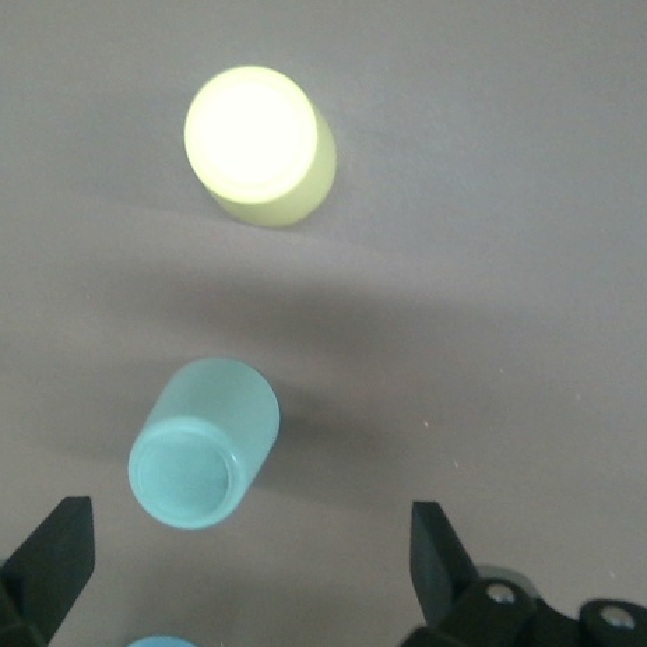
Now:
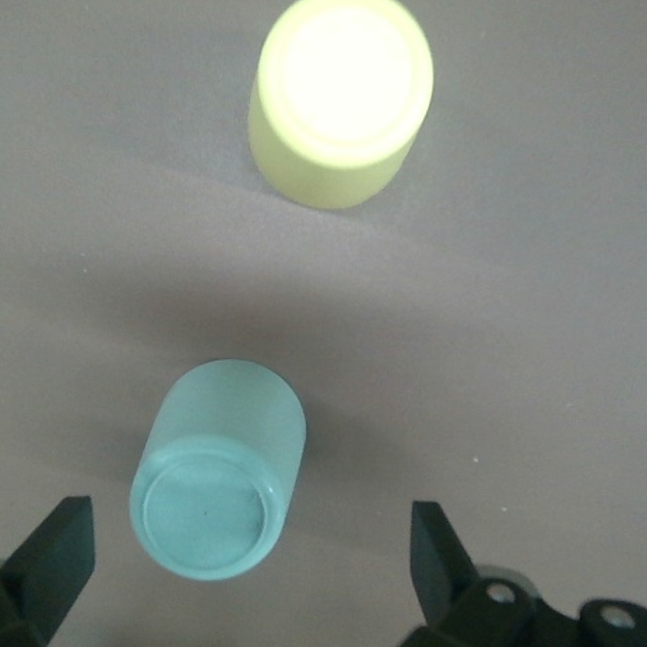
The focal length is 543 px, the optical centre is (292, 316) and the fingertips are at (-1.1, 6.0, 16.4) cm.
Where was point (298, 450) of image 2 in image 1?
[270, 429]
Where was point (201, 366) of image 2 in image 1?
[189, 364]
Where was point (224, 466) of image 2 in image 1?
[197, 439]
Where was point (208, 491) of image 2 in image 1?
[185, 460]
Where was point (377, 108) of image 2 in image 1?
[277, 154]
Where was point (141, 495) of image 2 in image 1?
[135, 465]
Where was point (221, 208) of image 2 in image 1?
[190, 235]
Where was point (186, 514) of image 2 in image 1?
[169, 478]
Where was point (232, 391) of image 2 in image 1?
[208, 382]
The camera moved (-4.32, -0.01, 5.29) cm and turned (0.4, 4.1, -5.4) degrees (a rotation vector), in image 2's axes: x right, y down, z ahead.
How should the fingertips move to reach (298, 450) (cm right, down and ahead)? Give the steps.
Same point in image 1: (270, 429)
Lens distortion: small
Without the rotation = (270, 429) rotated by (-0.4, -4.1, 5.4) degrees = (220, 429)
Parallax in x = 220 - 298 = -78 px
Pixels from centre = 220 - 292 = -72 px
Depth = (focal length * move right - pixels from centre * move ahead) / parallax = (543 * (-4.32) - (-72) * 5.29) / (-78) = (-2345.76 - (-380.88)) / (-78) = -1964.88 / (-78) = 25.2 cm
Right of the camera = (x - centre x) * depth / focal length = (298 - 292) * 25.2 / 543 = 0.3 cm
Down from the camera = (y - centre y) * depth / focal length = (450 - 316) * 25.2 / 543 = 6.2 cm
From the fingertips = (right, down, depth) - fingertips = (0.3, 6.2, 25.2) - (-1.1, 6.0, 16.4) = (1.4, 0.2, 8.8) cm
If I closed now, would that point be between the fingertips? no
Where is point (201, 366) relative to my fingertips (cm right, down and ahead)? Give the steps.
Same point in image 1: (189, 364)
Lens distortion: small
Without the rotation = (189, 364) rotated by (-0.4, -4.1, 5.4) degrees = (144, 357)
Parallax in x = 144 - 201 = -57 px
Pixels from centre = 144 - 292 = -148 px
Depth = (focal length * move right - pixels from centre * move ahead) / parallax = (543 * (-4.32) - (-148) * 5.29) / (-57) = (-2345.76 - (-782.92)) / (-57) = -1562.84 / (-57) = 27.4 cm
Right of the camera = (x - centre x) * depth / focal length = (201 - 292) * 27.4 / 543 = -4.6 cm
Down from the camera = (y - centre y) * depth / focal length = (366 - 316) * 27.4 / 543 = 2.5 cm
From the fingertips = (right, down, depth) - fingertips = (-4.6, 2.5, 27.4) - (-1.1, 6.0, 16.4) = (-3.5, -3.5, 11.0) cm
If I closed now, would that point be between the fingertips? no
